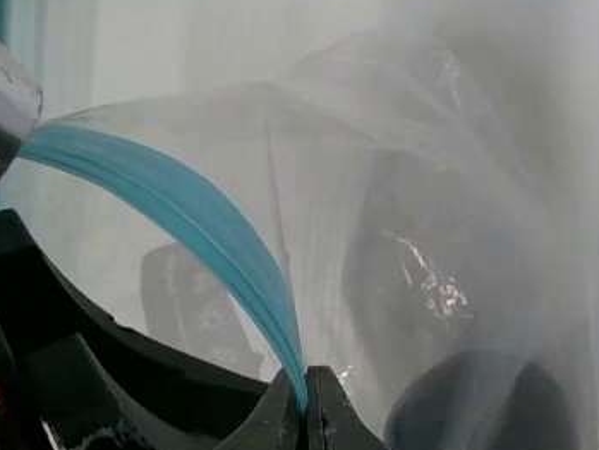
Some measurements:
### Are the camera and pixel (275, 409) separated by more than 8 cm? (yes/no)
Yes.

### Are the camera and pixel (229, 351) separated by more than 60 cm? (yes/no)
No.

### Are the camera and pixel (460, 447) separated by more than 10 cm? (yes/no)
Yes.

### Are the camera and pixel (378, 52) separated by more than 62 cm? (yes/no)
No.

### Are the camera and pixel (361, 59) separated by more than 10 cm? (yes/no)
Yes.

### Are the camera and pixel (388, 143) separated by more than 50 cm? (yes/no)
No.

